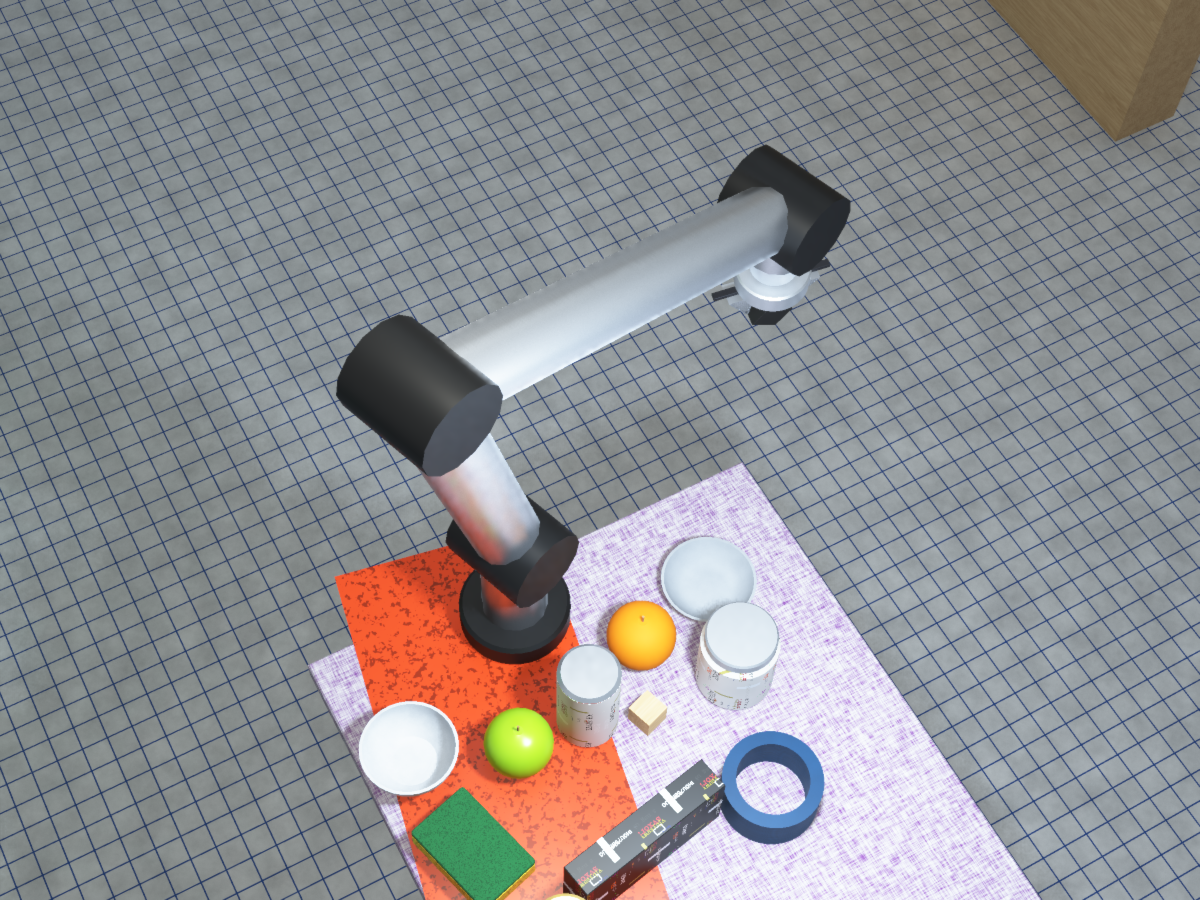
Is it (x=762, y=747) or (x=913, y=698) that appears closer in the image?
(x=762, y=747)

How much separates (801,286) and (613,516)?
1170 millimetres

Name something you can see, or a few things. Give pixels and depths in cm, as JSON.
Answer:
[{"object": "cube", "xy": [647, 713], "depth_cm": 188.6}, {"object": "box", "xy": [646, 836], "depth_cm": 175.4}]

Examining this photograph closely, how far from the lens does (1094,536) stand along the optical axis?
9.903 ft

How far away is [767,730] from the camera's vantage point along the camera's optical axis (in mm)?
1910

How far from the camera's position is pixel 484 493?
1607 millimetres

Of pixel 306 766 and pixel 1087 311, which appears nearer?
pixel 306 766

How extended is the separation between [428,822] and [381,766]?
0.09 m

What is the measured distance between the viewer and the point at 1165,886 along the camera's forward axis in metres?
2.70

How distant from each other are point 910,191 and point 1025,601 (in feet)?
2.87

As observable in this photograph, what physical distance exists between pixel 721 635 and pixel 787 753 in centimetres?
14.1

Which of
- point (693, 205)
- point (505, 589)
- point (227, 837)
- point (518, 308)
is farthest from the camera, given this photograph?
point (693, 205)

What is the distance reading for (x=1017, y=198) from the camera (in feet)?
11.16

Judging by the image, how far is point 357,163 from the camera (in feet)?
11.19

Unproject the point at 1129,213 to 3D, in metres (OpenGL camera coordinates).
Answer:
(0.999, 0.446, -3.388)

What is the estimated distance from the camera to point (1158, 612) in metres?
2.95

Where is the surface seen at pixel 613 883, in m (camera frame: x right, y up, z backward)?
(0.013, -0.424, -1.758)

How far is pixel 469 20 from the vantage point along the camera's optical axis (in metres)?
3.61
